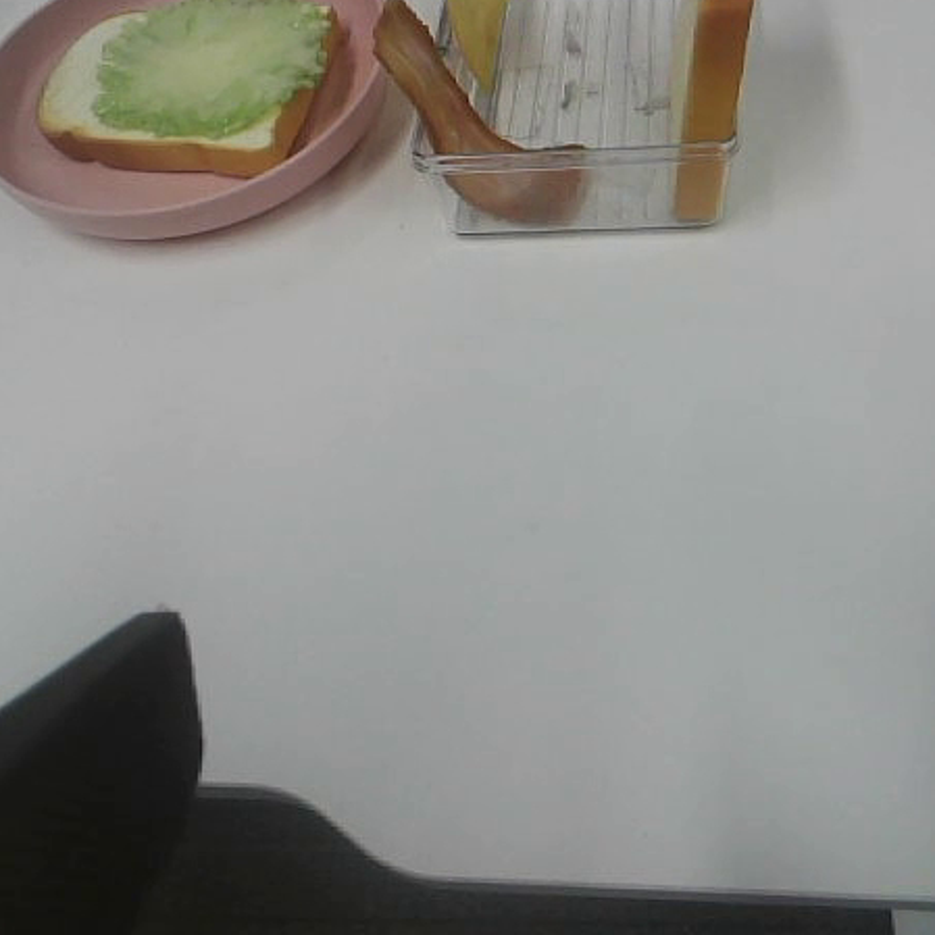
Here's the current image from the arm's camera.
(1) Does the plate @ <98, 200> appear on the right-hand side relative to the gripper?
A: Yes
B: No
Solution: B
(2) Where does the bread slice @ <715, 17> sit laterally compared with the fingertips?
A: left by 5.8 centimetres
B: right by 5.8 centimetres
Solution: B
(3) Up or down from the gripper's aim in the wrist cam: how far to the bread slice @ <715, 17>?
A: up by 6.6 centimetres
B: down by 6.6 centimetres
Solution: A
(4) How far forward, along the gripper's axis, is the bread slice @ <715, 17> from the tips of the jaws?
A: 15.6 centimetres
B: 51.9 centimetres
C: 94.8 centimetres
D: 28.5 centimetres
Solution: D
